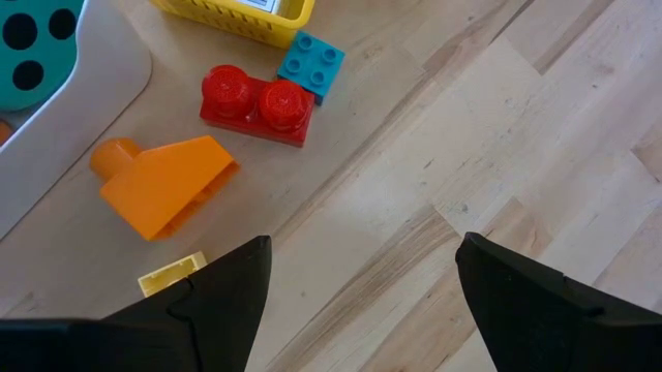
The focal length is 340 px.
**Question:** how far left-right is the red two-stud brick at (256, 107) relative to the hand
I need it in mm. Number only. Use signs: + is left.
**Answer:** 54

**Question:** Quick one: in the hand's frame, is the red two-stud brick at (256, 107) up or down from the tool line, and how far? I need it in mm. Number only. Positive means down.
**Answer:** -34

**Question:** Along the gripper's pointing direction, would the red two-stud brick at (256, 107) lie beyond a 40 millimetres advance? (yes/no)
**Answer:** yes

